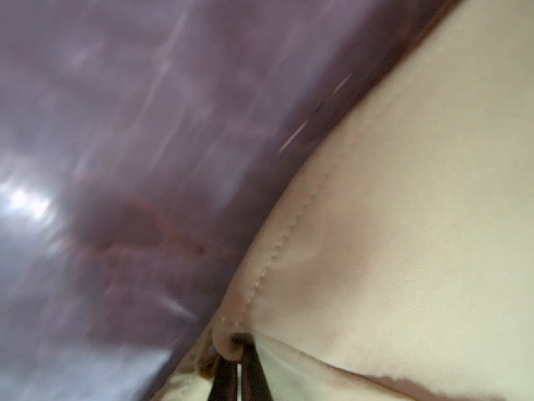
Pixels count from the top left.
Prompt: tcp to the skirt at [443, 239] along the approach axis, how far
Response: about 0.013 m

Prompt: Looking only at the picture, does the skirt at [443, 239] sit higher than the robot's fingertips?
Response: yes

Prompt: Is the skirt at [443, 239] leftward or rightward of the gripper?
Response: right

